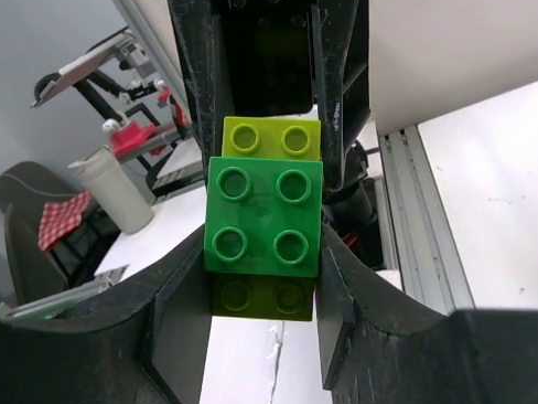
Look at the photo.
1. For the green brick at (264, 202) to reach the location of the green lego at (241, 295), what distances along the camera's left/right, up/down and forward/back are needed? (Unit: meters)
0.01 m left, then 0.03 m down, then 0.01 m forward.
2. So the gripper opens to 0.01 m. Is the green brick at (264, 202) narrow enough for it? Return a boolean.
False
